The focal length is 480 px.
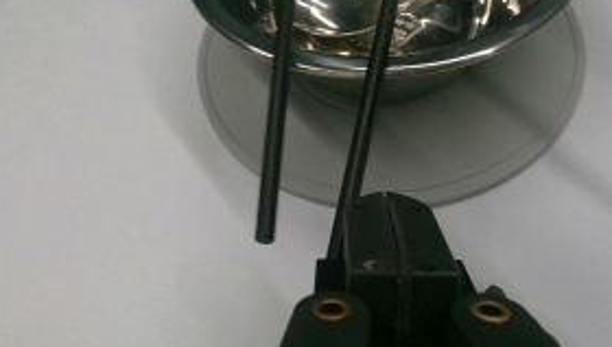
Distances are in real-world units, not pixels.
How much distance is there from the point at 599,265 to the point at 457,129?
0.07 meters

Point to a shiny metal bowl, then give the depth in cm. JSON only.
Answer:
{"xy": [344, 5], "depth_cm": 20.3}

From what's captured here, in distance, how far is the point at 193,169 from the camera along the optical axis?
186 mm

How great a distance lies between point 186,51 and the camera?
22.1 centimetres

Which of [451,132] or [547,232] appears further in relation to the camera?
[451,132]

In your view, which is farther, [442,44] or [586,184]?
[442,44]

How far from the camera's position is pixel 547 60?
0.19 metres

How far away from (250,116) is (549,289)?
0.406ft

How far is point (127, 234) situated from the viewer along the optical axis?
0.573ft

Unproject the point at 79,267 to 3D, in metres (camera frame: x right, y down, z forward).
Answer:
(-0.079, 0.033, 0.171)

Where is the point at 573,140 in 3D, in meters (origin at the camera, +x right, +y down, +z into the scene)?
(0.099, -0.012, 0.170)

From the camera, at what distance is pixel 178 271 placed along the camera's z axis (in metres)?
0.16

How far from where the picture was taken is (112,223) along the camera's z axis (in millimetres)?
178

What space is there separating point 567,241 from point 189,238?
129 mm

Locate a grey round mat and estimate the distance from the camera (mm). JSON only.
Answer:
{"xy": [484, 140], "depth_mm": 170}

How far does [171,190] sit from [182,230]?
0.059 feet

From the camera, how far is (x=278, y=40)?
0.14 m

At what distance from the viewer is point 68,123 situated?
207mm
